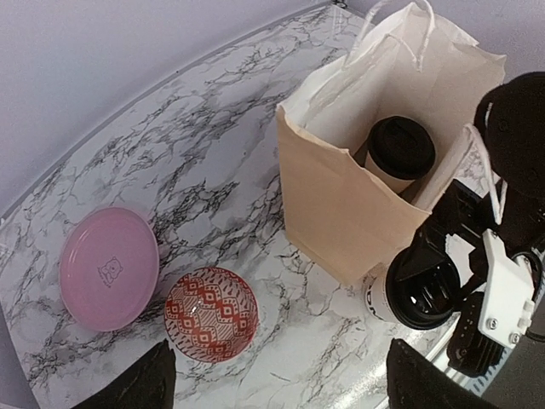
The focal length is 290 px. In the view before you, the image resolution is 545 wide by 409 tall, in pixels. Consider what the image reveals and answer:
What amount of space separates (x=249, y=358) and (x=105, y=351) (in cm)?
23.0

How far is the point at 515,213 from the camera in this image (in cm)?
15.0

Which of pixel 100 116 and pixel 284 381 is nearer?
pixel 284 381

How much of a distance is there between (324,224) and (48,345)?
19.72 inches

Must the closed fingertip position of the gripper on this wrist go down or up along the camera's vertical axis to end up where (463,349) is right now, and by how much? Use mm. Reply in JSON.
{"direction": "down", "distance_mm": 29}

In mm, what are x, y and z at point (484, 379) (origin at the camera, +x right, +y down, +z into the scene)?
(312, 255, 305)

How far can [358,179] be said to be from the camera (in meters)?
0.158

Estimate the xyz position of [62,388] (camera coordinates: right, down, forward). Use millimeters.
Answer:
(-360, 297, 323)

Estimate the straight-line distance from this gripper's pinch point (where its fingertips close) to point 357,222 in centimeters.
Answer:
13.4

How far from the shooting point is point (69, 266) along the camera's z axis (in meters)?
0.390

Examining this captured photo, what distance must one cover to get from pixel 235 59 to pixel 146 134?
0.258m

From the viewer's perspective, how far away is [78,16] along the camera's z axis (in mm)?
347

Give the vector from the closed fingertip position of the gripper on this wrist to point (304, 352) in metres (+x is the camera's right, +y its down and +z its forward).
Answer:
(0.034, 0.133, 0.254)

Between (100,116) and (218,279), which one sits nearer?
(218,279)

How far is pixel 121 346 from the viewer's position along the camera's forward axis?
1.166 feet

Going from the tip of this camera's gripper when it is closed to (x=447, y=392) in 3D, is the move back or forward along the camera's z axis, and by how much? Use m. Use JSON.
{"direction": "back", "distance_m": 0.038}

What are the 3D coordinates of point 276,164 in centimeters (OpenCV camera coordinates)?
(-0.3, -7.3, 46.0)

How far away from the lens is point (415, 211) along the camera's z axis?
146mm

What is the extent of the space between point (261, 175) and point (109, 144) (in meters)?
0.330

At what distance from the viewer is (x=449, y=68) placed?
0.244 metres

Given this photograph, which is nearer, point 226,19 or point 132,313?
point 132,313

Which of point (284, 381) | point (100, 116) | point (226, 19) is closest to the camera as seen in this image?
point (284, 381)

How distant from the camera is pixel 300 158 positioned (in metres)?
0.188

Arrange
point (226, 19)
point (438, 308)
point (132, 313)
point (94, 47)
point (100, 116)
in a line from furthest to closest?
point (226, 19) > point (100, 116) > point (94, 47) > point (132, 313) > point (438, 308)

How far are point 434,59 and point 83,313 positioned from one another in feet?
1.902

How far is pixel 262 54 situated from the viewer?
22.85 inches

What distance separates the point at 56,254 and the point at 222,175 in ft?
1.141
